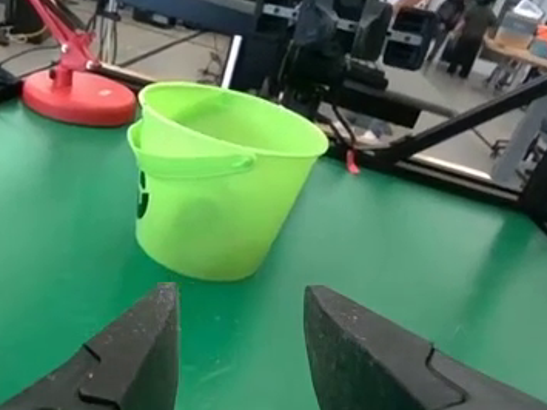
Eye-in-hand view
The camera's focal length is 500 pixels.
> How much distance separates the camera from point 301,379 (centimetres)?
31.8 centimetres
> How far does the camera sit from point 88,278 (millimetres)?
335 millimetres
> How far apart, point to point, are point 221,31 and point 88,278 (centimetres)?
88.4 centimetres
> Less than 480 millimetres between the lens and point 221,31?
No
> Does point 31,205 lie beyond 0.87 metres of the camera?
No
